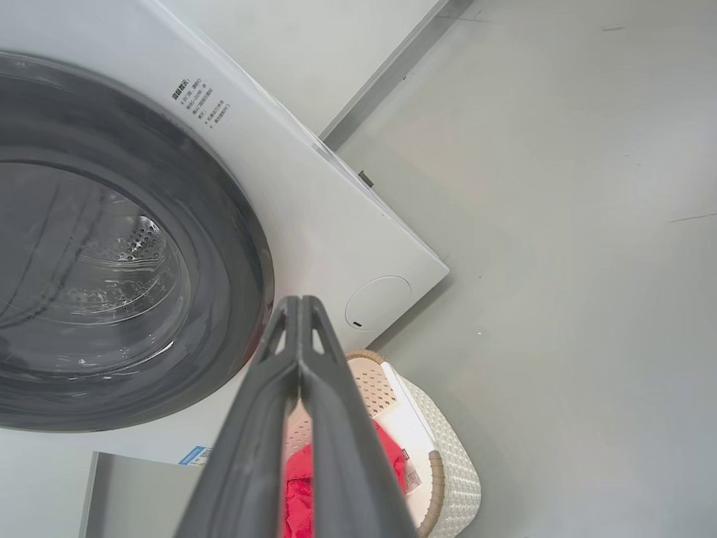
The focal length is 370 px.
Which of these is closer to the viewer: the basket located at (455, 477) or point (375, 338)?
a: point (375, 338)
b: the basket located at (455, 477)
b

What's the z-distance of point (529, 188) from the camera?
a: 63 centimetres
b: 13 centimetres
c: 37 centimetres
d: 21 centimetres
a

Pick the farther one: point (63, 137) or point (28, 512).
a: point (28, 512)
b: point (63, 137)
a

